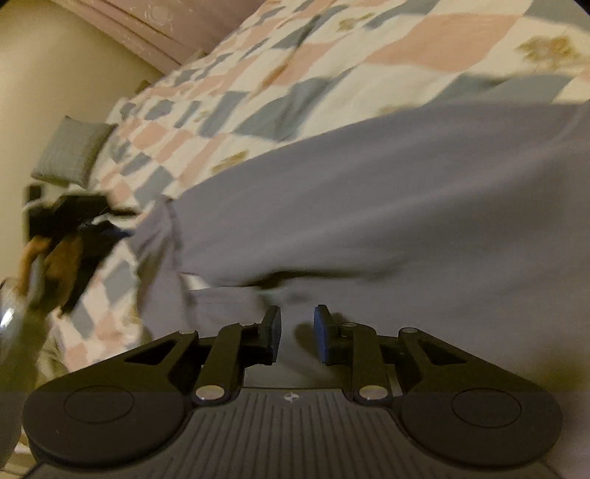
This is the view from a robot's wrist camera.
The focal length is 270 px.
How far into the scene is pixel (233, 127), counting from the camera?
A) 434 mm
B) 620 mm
A
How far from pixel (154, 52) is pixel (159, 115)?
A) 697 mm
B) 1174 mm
B
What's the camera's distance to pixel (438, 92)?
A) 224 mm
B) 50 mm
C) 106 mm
A
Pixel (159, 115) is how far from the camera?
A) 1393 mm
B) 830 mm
B
